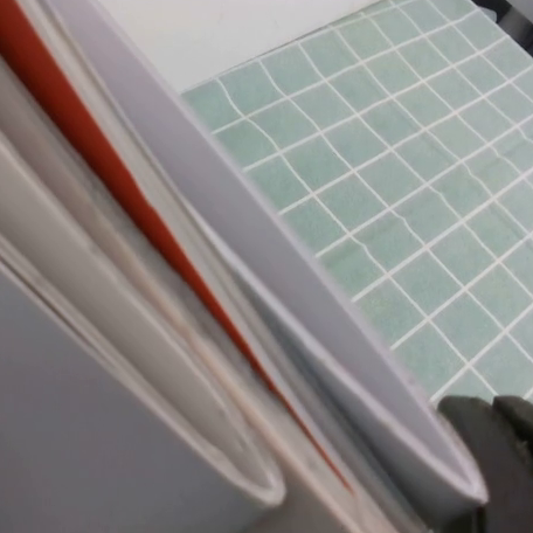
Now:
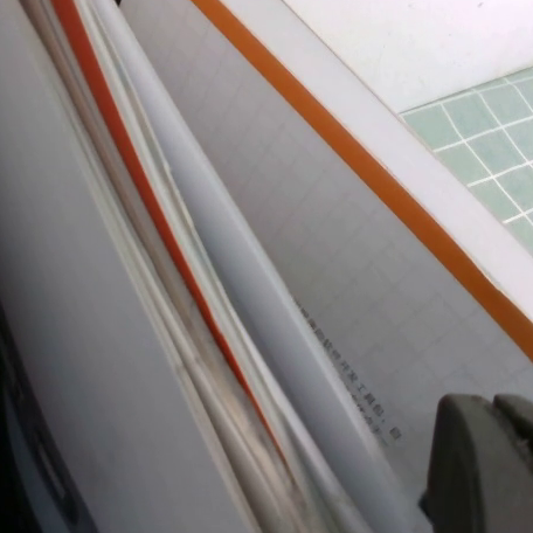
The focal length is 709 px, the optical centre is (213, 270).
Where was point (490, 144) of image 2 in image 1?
[353, 81]
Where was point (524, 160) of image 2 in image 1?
[387, 94]
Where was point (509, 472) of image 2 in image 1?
on the gripper
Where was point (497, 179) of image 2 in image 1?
[363, 116]
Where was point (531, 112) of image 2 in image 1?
[389, 45]
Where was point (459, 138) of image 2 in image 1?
[322, 78]
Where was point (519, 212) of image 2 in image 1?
[388, 147]
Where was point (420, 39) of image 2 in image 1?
out of view
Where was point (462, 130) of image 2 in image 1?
[323, 69]
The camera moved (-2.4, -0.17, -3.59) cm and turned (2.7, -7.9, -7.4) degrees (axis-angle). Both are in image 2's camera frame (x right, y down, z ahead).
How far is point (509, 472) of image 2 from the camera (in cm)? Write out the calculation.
In image 1: it moves with the camera, so can't triangulate
Estimated depth ≈ 8.8 cm
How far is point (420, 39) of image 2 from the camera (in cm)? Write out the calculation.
In image 1: out of view, so can't triangulate
Estimated depth ≈ 56.3 cm
